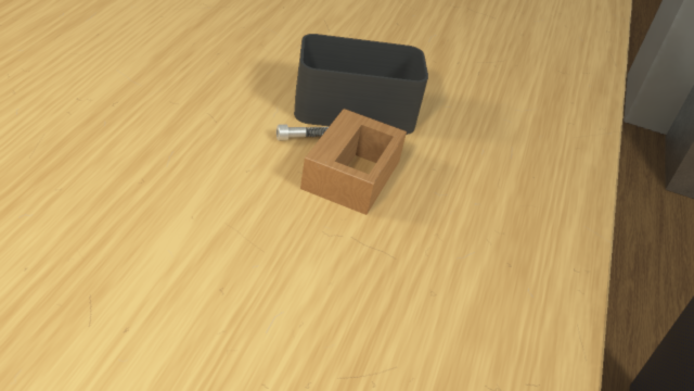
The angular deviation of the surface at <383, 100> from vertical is 0 degrees.
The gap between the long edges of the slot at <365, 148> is 2.5 centimetres.
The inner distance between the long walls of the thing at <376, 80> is 5.0 centimetres.
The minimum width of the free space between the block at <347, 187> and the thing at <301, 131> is 0.4 centimetres.
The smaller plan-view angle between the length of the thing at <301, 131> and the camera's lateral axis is 13 degrees.
